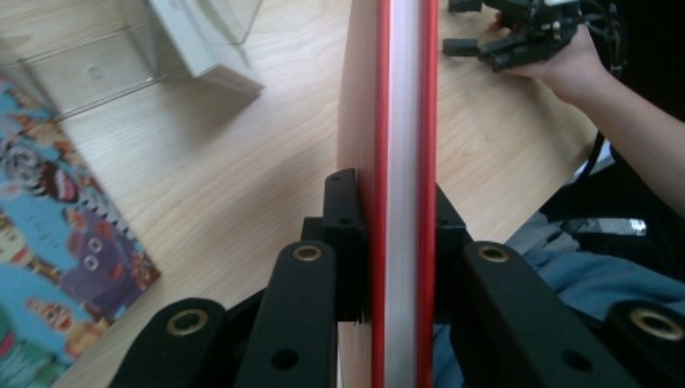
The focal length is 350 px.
In terms of depth, which comes first from the camera: the point at [606, 204] or the point at [506, 296]?

The point at [506, 296], by the look of it.

the camera and the red book at [401, 122] less than 45 mm apart? Return a boolean.

False

Straight-line distance, the point at [600, 99] to the red book at [401, 122]?

roughly 435 mm

